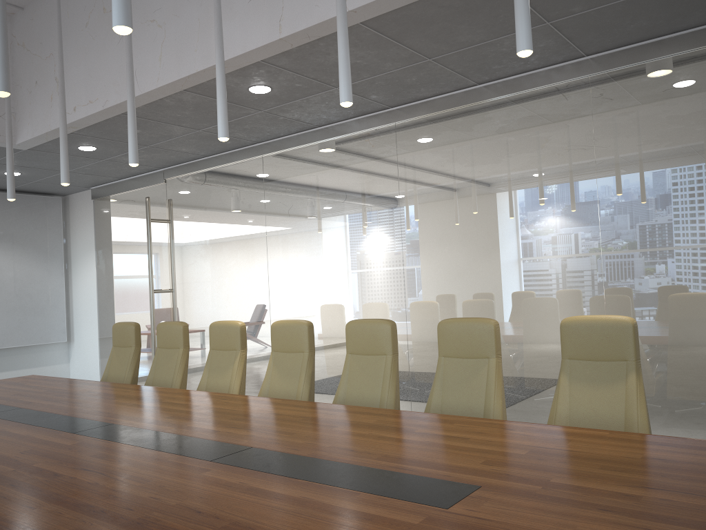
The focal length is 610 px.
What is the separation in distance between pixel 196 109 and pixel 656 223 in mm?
4354

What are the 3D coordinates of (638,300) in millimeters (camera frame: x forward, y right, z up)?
(5015, 2344, -291)

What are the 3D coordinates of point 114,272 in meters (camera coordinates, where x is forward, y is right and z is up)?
(9.73, -3.80, -0.12)

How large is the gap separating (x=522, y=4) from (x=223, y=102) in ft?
6.51

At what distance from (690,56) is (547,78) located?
1120 millimetres

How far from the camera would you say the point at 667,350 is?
16.0 ft

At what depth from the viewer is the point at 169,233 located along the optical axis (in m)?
8.85

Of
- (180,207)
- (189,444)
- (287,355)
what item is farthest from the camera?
(180,207)

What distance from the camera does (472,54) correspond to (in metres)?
5.04

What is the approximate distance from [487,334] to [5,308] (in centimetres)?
858

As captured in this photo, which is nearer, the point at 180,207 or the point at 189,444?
the point at 189,444

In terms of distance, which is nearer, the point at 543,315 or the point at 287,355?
the point at 287,355

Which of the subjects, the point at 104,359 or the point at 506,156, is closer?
the point at 506,156

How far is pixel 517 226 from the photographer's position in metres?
5.64

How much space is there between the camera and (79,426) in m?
3.69

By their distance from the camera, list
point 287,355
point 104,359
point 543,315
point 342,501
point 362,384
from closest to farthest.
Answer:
point 342,501, point 362,384, point 287,355, point 543,315, point 104,359

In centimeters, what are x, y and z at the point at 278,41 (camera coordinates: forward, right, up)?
(452, -55, 165)

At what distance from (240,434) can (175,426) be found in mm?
510

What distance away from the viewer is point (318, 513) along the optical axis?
2058 mm

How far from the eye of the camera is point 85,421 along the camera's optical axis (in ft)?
12.6

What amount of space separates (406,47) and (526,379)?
3.10 meters

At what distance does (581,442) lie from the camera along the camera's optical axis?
2.77 m

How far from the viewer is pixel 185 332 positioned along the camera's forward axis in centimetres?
586
